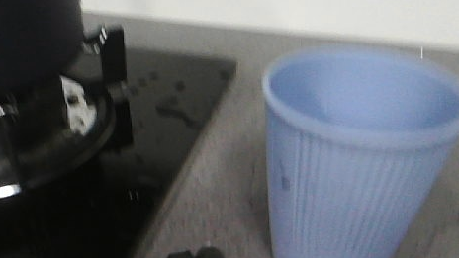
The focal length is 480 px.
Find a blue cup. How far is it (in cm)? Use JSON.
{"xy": [362, 165], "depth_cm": 18.3}
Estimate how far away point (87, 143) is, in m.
0.335
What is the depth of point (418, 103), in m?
0.224
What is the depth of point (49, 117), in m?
0.334
